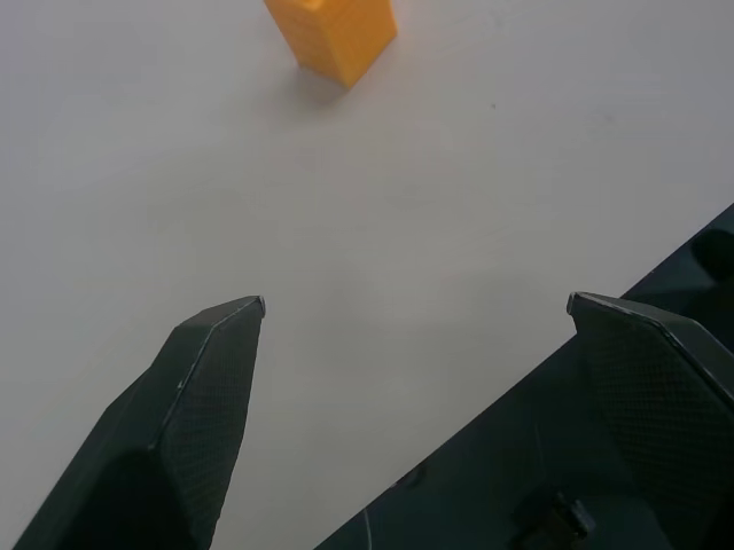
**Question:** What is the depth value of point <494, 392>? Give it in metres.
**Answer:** 0.127

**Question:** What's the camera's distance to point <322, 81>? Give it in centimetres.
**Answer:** 18.3

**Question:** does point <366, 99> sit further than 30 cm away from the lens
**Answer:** no

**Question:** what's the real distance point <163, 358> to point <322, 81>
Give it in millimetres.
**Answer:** 148

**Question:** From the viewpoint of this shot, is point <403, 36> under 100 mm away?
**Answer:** no

